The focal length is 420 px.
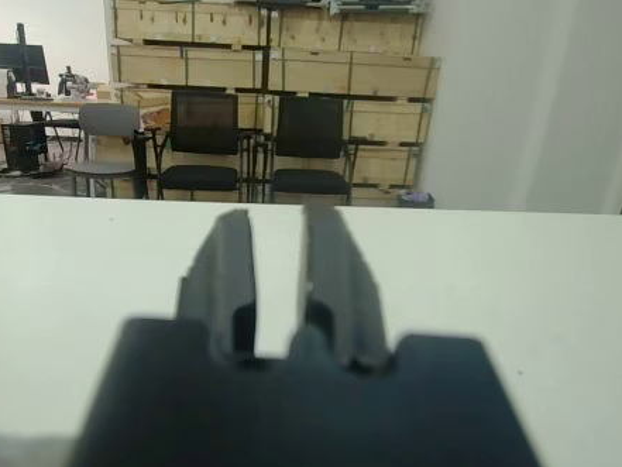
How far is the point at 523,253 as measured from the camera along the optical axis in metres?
0.567

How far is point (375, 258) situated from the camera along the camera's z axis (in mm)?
504

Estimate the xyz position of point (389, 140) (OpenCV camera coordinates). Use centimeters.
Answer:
(54.0, -64.1, 296.0)

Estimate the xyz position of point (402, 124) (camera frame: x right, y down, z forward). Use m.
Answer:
(0.621, -0.741, 2.942)

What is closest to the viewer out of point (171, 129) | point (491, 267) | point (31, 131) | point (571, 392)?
point (571, 392)

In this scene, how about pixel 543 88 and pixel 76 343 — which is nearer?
pixel 76 343

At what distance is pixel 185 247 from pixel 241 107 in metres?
2.489

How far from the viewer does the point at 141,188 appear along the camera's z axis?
97.71 inches

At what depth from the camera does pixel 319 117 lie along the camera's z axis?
8.887 ft

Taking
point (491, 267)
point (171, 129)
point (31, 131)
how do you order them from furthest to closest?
1. point (31, 131)
2. point (171, 129)
3. point (491, 267)

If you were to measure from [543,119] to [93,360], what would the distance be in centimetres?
320.5

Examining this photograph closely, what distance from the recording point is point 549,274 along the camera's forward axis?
501 mm

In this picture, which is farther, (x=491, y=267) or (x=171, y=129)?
(x=171, y=129)

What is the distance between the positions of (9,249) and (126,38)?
270.5cm

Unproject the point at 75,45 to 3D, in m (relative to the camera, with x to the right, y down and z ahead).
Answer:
(-1.995, -1.593, 3.433)

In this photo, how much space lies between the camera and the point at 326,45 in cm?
281.6

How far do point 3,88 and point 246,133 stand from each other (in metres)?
1.903

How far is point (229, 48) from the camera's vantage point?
2.733 metres

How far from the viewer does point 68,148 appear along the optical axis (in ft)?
11.888

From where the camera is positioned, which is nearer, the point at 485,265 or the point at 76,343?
the point at 76,343

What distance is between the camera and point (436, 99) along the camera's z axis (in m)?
2.887

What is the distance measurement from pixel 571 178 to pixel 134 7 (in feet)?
10.085

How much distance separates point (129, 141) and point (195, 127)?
1.444 ft
